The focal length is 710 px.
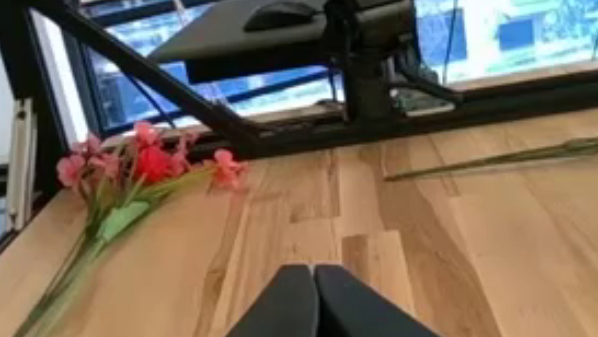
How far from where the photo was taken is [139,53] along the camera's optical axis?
757mm

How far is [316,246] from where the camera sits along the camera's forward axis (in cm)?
55.3

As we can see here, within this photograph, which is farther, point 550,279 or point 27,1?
point 27,1

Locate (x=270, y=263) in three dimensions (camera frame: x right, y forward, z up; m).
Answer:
(-0.022, 0.541, -0.072)

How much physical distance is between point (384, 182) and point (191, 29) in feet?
2.618

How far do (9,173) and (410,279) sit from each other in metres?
0.465

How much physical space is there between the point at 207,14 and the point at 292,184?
34.80 inches

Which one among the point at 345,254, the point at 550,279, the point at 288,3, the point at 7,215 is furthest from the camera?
the point at 288,3

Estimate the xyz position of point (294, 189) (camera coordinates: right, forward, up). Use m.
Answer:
(-0.005, 0.680, -0.020)

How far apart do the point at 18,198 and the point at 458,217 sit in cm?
44.7

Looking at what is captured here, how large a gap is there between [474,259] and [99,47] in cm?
45.6

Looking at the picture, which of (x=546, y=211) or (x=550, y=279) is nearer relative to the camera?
(x=550, y=279)

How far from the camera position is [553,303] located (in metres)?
0.432

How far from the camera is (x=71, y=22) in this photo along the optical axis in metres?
0.736

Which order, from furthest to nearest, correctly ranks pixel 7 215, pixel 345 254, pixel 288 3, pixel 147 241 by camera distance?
pixel 288 3, pixel 7 215, pixel 147 241, pixel 345 254

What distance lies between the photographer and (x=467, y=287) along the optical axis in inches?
18.23

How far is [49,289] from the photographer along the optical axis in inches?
21.78

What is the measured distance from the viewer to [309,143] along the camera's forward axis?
30.56 inches

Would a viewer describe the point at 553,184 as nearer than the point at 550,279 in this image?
No

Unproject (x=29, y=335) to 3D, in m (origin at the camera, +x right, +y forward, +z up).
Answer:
(-0.191, 0.490, -0.118)

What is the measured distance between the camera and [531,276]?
462 millimetres

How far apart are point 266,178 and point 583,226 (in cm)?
31.3

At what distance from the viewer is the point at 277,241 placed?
57.4cm
